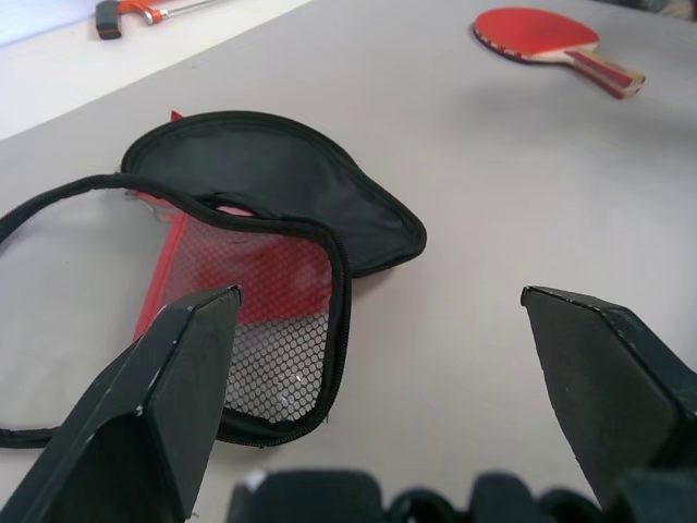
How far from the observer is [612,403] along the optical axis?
7.1cm

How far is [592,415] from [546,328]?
0.023m

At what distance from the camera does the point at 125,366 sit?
64 mm

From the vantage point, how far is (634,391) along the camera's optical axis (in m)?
0.066

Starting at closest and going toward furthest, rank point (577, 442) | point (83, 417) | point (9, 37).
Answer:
1. point (83, 417)
2. point (577, 442)
3. point (9, 37)

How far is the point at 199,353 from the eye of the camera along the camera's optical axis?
0.247 ft

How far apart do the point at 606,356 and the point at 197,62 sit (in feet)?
1.551

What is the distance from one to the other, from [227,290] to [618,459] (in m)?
0.081

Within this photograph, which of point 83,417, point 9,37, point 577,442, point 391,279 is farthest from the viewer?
point 9,37

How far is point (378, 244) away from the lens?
263mm

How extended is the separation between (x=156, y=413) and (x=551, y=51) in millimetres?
538

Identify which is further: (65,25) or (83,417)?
(65,25)

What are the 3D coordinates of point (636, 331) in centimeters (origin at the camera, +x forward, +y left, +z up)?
(7.1, -4.8, -1.1)

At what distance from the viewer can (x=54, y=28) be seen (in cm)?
49.1

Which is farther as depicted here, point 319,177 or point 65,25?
point 65,25

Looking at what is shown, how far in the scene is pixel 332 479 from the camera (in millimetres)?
52

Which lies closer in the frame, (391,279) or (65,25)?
(391,279)

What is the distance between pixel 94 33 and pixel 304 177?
384 mm

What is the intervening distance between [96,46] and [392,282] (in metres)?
0.446

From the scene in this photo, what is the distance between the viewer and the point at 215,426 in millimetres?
83

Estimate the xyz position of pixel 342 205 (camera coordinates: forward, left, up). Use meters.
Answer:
(0.285, 0.004, 0.039)

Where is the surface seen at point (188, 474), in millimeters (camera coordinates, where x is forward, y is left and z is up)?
(70, 26, -35)

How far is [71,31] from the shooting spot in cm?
48.8
